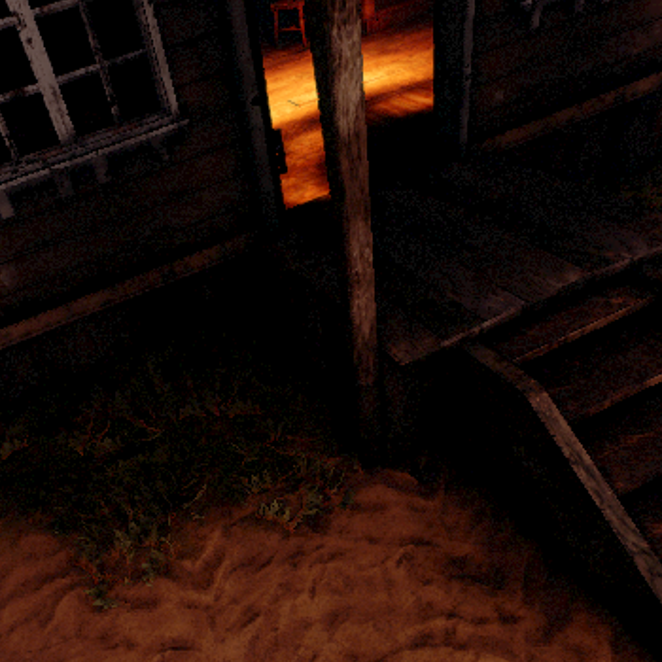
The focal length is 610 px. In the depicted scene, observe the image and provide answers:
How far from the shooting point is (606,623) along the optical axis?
2.99 m

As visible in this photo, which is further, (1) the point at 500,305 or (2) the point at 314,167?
(2) the point at 314,167

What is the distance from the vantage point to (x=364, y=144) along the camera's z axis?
2666mm

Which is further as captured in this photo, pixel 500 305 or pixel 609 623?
pixel 500 305

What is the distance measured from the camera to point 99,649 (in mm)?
2708

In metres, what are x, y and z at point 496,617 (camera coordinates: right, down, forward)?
(0.83, 1.47, 3.04)

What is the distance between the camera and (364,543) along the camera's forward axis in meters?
3.28

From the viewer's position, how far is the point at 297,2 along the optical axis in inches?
343

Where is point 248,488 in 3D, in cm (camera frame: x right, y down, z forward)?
(-50, 96, 353)

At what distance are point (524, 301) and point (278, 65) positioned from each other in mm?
6221

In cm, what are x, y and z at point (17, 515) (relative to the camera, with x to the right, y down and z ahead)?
(-200, 117, 348)

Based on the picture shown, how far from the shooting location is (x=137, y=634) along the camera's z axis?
2.77m

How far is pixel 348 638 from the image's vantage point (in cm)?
285

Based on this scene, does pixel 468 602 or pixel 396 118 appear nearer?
pixel 468 602

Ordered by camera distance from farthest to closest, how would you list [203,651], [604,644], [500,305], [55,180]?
1. [55,180]
2. [500,305]
3. [604,644]
4. [203,651]

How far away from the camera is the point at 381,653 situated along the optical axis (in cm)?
280

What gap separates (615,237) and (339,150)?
2108 millimetres

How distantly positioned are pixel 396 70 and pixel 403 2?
2321mm

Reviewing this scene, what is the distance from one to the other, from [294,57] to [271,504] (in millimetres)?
7009

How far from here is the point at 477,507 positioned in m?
3.55

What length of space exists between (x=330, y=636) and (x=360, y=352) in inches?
56.8

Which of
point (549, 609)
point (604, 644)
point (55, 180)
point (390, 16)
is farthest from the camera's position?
point (390, 16)

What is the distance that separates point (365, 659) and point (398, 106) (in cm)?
512
